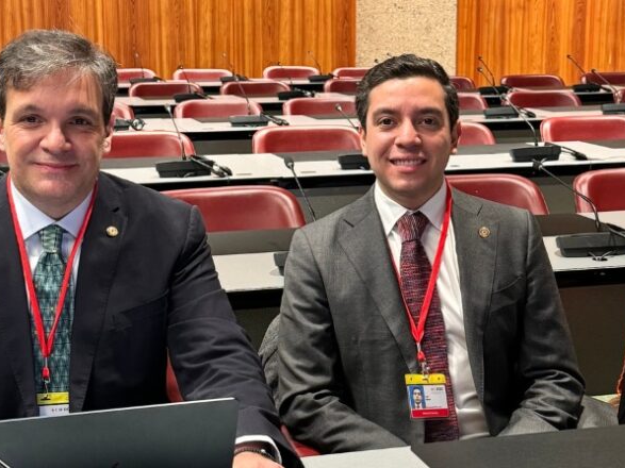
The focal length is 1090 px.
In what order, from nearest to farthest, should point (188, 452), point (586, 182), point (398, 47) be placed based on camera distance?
point (188, 452), point (586, 182), point (398, 47)

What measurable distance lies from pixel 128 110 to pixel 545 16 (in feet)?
26.1

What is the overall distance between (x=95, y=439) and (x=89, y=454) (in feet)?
0.07

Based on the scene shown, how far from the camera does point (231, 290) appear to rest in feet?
9.85

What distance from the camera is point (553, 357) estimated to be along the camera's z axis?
2.32 meters

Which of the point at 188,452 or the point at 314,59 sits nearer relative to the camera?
the point at 188,452

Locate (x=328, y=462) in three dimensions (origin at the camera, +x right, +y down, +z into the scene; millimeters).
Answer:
(25, 364, 1738)

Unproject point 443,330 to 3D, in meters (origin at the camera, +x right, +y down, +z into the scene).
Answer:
(0.28, 0.20, 2.29)

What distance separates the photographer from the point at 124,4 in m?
12.8

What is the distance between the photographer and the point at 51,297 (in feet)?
6.50

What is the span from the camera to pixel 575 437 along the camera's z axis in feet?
5.81

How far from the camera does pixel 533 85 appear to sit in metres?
10.1

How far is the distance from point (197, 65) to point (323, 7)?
1.74 metres

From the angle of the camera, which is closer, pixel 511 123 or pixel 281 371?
pixel 281 371

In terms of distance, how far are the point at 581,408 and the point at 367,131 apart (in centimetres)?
77

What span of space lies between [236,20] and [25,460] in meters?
12.2

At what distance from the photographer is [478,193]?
3.75 m

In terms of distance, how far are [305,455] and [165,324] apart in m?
0.44

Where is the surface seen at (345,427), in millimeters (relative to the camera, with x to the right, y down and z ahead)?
(66, 388, 2184)

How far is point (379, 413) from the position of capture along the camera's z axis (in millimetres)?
2279

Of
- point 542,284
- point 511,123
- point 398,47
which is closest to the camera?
point 542,284

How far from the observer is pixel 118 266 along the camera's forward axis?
6.61 feet

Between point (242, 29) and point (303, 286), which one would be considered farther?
point (242, 29)
